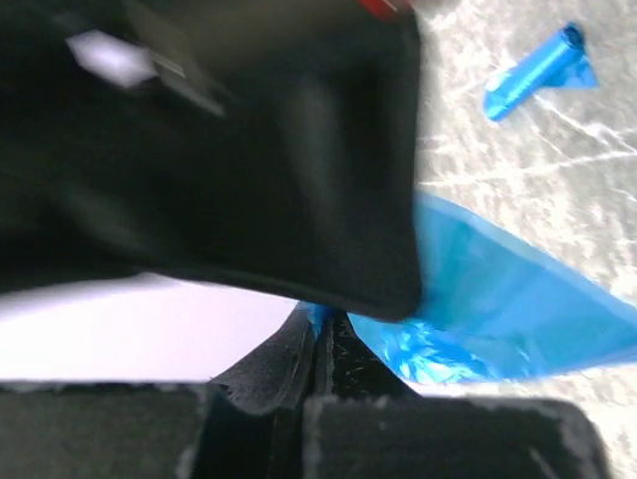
<question>Range to point <173, 102> in millimeters? Digits only.</question>
<answer>69</answer>
<question>what is distance of point <126, 115> to the camera
Answer in millimeters. Digits only.</question>
<answer>67</answer>
<question>Find out if point <184, 278> is farther than 34 millimeters from the camera
True or false?</question>
<answer>True</answer>
<question>Camera distance of point <247, 266> in millimeters? Digits only.</question>
<answer>94</answer>
